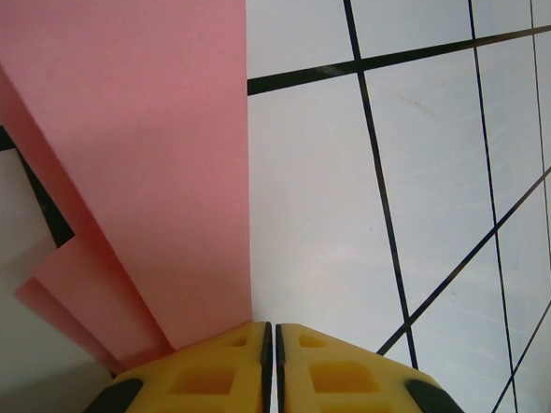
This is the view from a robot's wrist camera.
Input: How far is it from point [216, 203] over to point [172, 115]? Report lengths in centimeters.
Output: approximately 2.1 cm
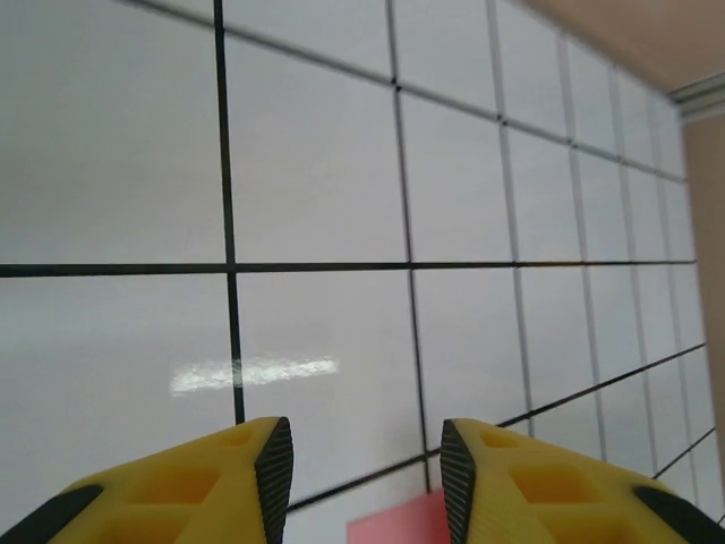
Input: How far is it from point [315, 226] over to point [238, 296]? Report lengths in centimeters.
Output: approximately 4.9 cm
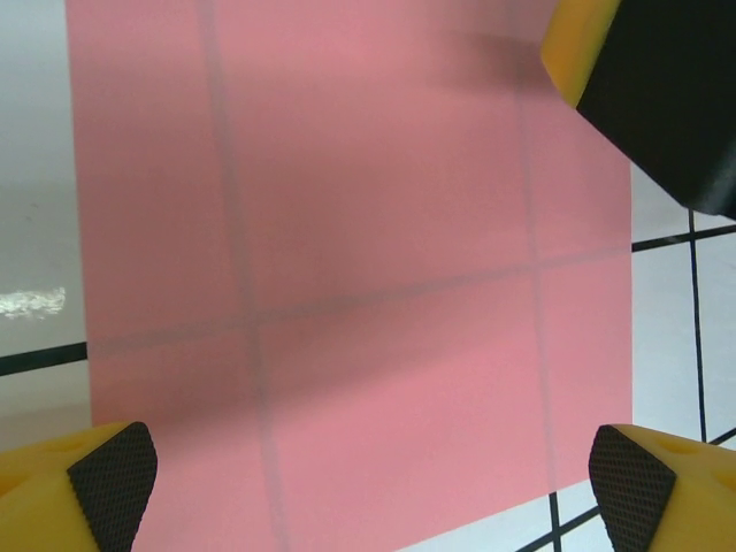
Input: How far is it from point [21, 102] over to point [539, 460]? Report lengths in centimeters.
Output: approximately 18.2 cm
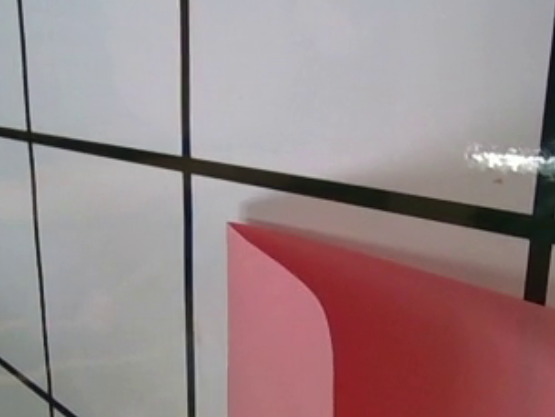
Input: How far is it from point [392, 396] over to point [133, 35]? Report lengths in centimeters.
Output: approximately 11.8 cm
